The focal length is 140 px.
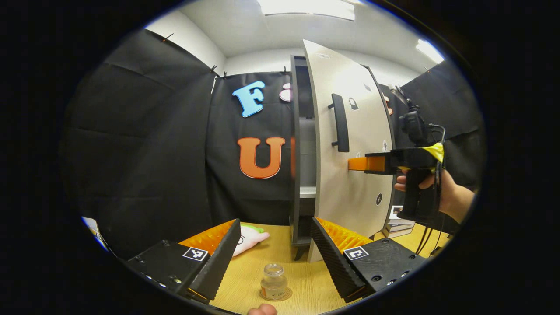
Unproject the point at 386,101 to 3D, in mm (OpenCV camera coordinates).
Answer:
(988, -579, 892)

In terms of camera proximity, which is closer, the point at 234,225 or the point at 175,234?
the point at 234,225

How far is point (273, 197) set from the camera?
822mm

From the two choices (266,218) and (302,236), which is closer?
(302,236)

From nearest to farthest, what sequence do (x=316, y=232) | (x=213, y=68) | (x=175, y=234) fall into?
1. (x=316, y=232)
2. (x=175, y=234)
3. (x=213, y=68)

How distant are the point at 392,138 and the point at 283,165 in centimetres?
61.0

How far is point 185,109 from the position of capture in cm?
67.9

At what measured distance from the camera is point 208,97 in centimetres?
84.4

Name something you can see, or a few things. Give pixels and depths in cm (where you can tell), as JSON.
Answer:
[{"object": "white plush toy", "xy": [249, 236], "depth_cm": 49.4}, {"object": "small clear bottle", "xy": [274, 282]}, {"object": "cabinet", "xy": [299, 144]}, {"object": "dark handle", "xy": [340, 123]}, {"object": "table", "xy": [302, 262], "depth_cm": 39.0}]

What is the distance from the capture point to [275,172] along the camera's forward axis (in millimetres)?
835

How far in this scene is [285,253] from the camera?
462 millimetres

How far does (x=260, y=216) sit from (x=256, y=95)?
3.137 feet

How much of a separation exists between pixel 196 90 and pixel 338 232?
1063 millimetres

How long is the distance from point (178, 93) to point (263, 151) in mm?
701

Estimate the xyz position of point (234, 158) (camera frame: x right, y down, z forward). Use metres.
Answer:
(-0.284, 0.007, 0.874)

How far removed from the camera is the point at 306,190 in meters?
0.442

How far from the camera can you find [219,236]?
9.8 centimetres

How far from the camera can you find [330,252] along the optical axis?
8.0 cm
